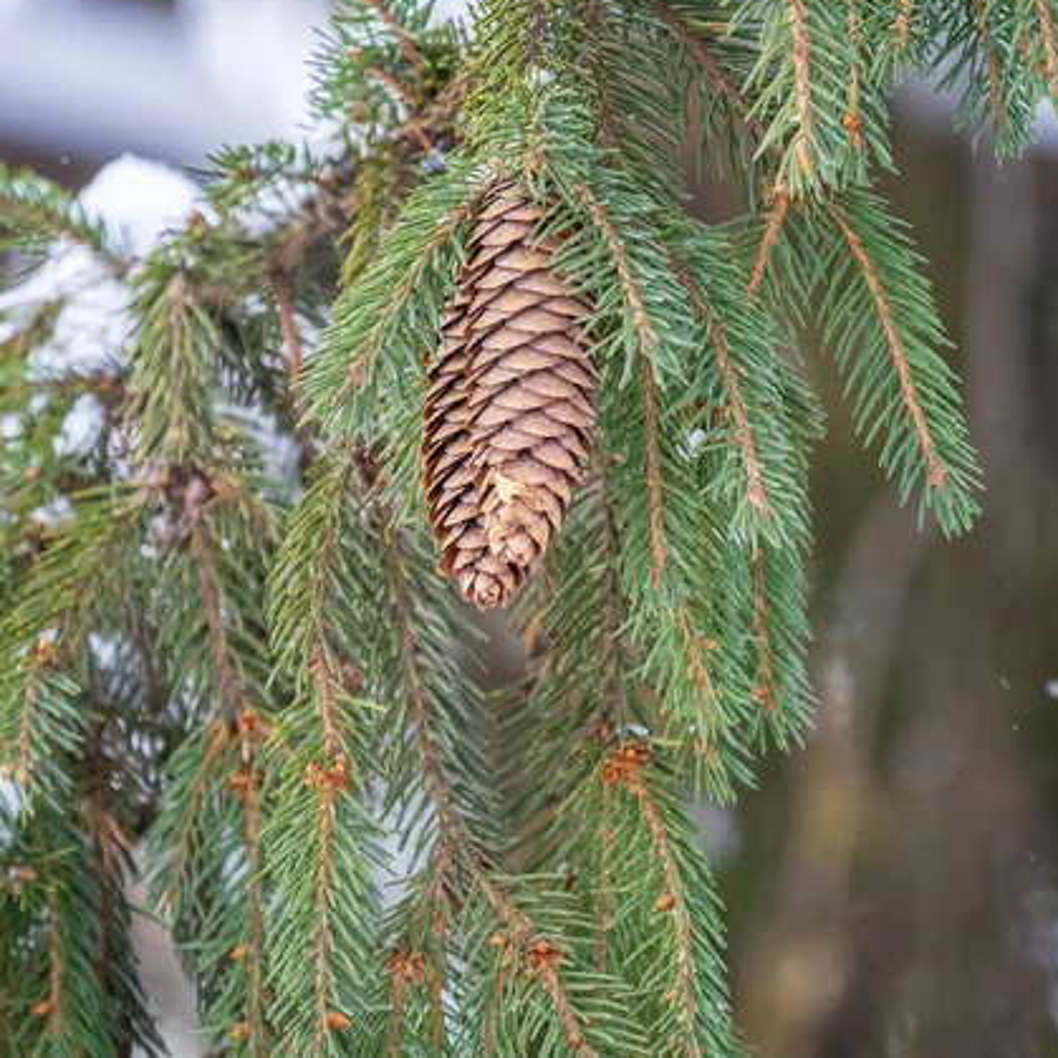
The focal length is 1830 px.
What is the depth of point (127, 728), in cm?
59.8
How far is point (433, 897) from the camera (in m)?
0.508
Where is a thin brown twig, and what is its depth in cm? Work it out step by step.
Position in the image: (253, 907)
Endpoints: (248, 758), (256, 1044)
Apparent size = √((256 − 248)² + (1044 − 758)²) = 286 px
Actual size ≈ 8.3 cm
Depth = focal length × actual size ÷ apparent size = 1830 × 8.3 ÷ 286 = 53.1 cm
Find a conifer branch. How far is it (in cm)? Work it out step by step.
Position in the image: (895, 349)
Endpoints: (839, 208), (943, 491)
Apparent size = √((943 − 839)² + (491 − 208)²) = 302 px
Actual size ≈ 7.7 cm
Depth = focal length × actual size ÷ apparent size = 1830 × 7.7 ÷ 302 = 46.7 cm
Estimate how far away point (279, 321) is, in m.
0.604
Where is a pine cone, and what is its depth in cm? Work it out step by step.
Position in the image: (508, 402)
Endpoints: (488, 604), (518, 195)
Apparent size = √((518 − 488)² + (604 − 195)²) = 410 px
Actual size ≈ 10.2 cm
Depth = focal length × actual size ÷ apparent size = 1830 × 10.2 ÷ 410 = 45.5 cm
